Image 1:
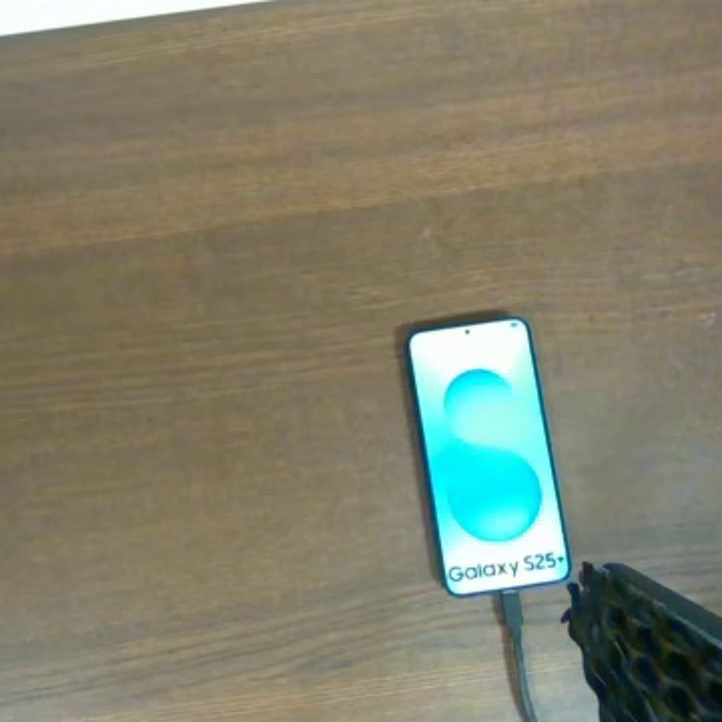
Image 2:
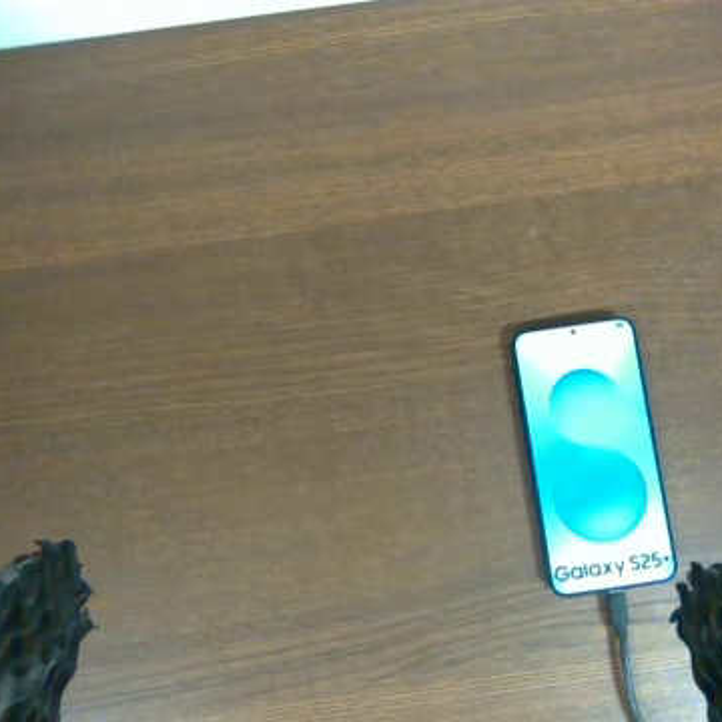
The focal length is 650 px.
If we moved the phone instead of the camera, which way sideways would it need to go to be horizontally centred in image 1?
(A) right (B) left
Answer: B
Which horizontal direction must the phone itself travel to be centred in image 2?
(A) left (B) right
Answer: A
